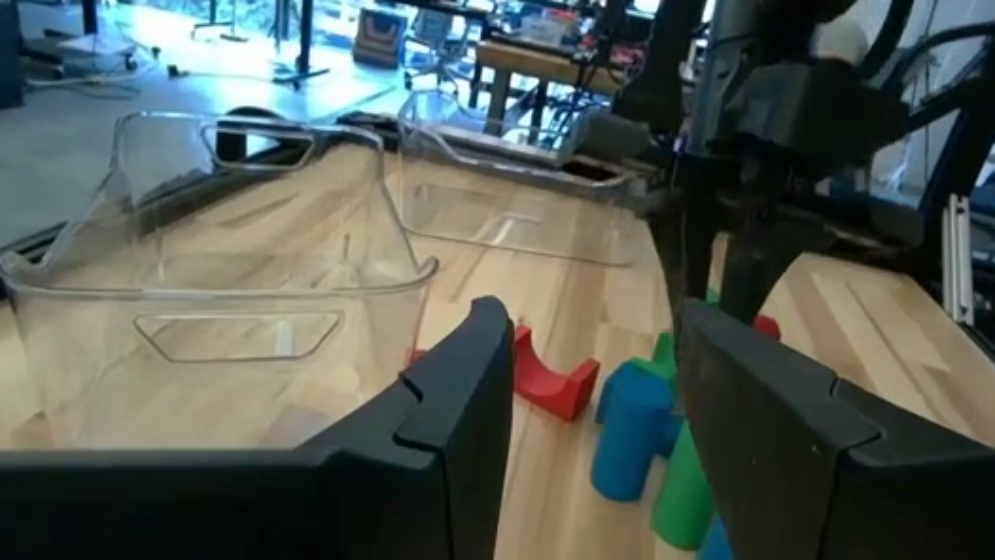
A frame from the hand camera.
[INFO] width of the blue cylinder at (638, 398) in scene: 3.0 cm
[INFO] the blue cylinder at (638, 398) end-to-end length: 6.7 cm
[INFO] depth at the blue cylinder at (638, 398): 31.0 cm
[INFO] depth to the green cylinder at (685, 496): 27.6 cm
